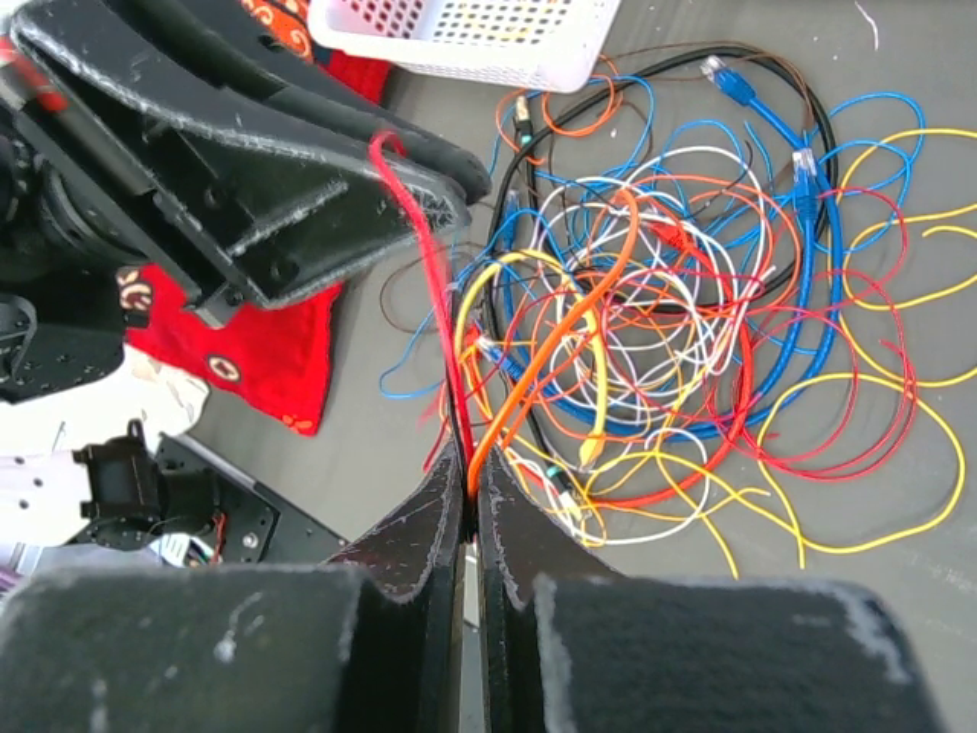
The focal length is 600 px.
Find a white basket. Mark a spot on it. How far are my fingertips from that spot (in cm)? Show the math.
Where the fingertips would meet: pixel (473, 453), depth ≈ 14.9 cm
White basket: pixel (490, 26), depth ≈ 53.9 cm
Forward = object depth − fingertip depth = 53.9 − 14.9 = 39.0 cm
Right of the fingertips ≈ 0.6 cm
Down from the fingertips ≈ -33.3 cm
Straight-line distance = √(forward² + right² + down²) = √(39.0² + 0.6² + (-33.3)²) = 51.3 cm
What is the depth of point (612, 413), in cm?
43.5
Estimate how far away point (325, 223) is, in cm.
18.3
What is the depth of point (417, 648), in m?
0.047
